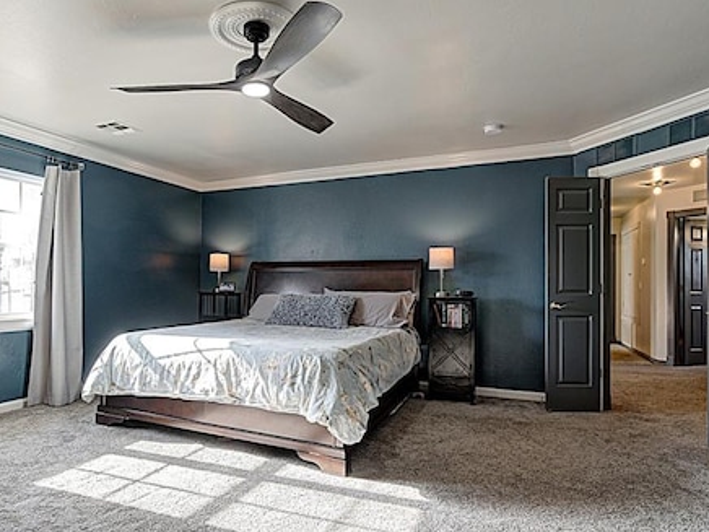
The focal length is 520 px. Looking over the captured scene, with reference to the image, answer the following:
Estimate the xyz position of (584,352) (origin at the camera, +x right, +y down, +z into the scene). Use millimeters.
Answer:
(2037, 784, 4837)

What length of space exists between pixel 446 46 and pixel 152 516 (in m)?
3.01

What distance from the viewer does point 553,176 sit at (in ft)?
17.2

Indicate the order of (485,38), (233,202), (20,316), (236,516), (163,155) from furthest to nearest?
(233,202) > (163,155) > (20,316) > (485,38) > (236,516)

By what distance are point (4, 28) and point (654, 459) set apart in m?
4.64

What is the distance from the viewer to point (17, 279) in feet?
14.4

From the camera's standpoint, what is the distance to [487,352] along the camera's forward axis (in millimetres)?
5467

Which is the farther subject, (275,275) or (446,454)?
(275,275)

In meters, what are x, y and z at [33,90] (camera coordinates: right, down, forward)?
(-2.31, -1.26, 3.55)

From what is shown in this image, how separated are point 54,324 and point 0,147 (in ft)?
5.22

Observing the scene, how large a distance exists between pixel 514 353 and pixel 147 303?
406cm

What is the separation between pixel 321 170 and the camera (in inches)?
242

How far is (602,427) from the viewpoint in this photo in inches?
168

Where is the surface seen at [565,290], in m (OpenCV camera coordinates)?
(1.88, 0.23, 4.89)

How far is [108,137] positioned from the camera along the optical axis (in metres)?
4.73

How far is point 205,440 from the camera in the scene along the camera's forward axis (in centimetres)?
357

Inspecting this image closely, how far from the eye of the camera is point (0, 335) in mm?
4121

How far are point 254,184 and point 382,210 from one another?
172 centimetres

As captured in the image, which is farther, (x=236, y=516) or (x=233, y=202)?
(x=233, y=202)

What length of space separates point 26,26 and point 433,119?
3.01m

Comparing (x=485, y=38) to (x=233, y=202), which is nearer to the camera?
(x=485, y=38)

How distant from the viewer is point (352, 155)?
18.3ft

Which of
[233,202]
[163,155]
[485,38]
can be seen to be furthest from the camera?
[233,202]
